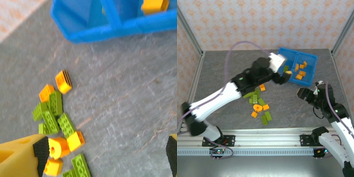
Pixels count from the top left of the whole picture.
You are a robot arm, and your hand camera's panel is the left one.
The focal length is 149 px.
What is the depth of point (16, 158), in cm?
6.2
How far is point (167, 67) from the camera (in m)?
0.277
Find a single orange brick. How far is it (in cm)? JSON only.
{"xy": [64, 81], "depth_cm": 40.0}
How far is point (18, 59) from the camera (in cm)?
63.3
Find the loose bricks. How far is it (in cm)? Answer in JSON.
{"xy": [54, 116], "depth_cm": 40.4}
